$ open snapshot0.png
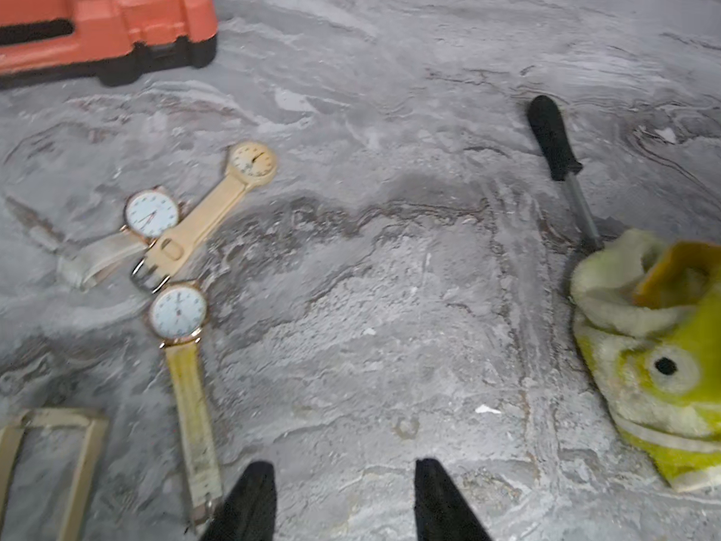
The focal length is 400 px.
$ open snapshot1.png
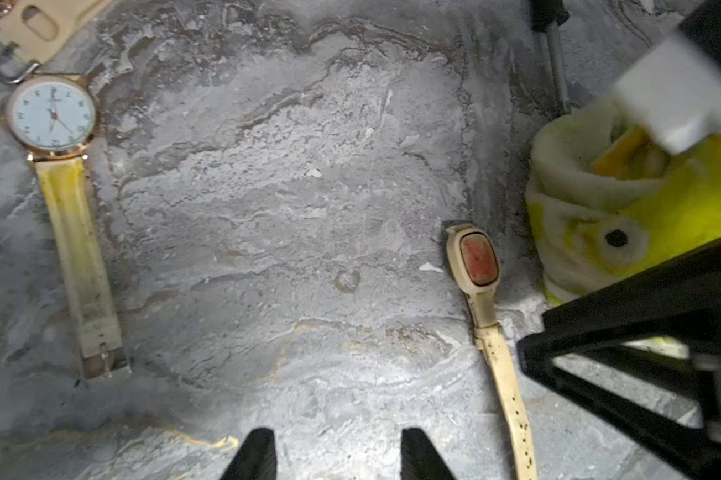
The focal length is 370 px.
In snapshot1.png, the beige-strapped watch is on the right.
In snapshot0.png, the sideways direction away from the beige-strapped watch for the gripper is right.
